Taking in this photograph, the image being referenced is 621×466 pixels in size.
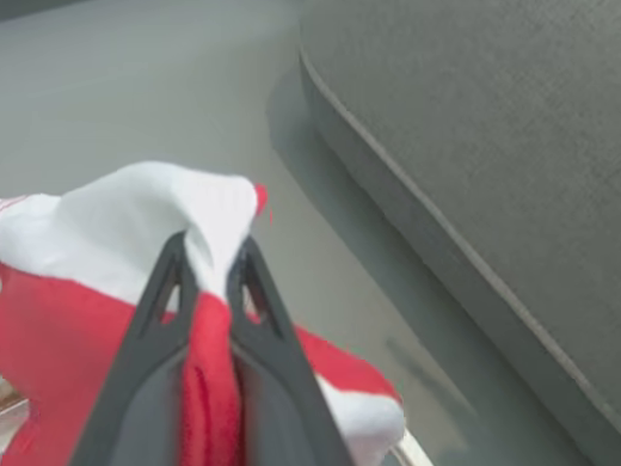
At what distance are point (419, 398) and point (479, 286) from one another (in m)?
0.110

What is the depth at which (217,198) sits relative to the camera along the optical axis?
0.095m

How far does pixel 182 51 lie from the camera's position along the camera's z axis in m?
0.595

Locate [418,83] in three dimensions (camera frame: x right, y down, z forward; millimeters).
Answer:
(68, -97, 391)

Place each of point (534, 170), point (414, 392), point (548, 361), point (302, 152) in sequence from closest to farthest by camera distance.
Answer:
point (534, 170) < point (548, 361) < point (414, 392) < point (302, 152)

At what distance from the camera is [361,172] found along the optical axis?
47.9 cm

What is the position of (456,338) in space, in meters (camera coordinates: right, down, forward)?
(0.120, 0.088, 0.523)

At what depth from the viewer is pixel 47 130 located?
491 mm

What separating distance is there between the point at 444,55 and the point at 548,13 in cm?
6.4

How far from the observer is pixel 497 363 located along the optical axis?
52.1 cm

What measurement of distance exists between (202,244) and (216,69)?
540 mm

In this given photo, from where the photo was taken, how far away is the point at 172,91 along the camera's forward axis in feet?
1.848

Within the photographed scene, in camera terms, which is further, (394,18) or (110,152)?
(110,152)

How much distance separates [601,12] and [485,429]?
0.315m

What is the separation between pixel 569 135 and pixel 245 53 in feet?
1.244

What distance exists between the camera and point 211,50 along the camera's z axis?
0.609 meters

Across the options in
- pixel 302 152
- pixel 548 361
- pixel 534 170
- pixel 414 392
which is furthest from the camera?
pixel 302 152

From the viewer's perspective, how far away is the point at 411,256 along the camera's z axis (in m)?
0.551

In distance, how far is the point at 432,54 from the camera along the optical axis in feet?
1.228

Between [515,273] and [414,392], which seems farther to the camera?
[414,392]

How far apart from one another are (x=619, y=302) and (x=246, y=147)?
0.326 metres

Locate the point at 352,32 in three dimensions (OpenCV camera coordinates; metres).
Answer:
(0.029, -0.141, 0.418)

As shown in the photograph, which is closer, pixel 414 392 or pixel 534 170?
pixel 534 170
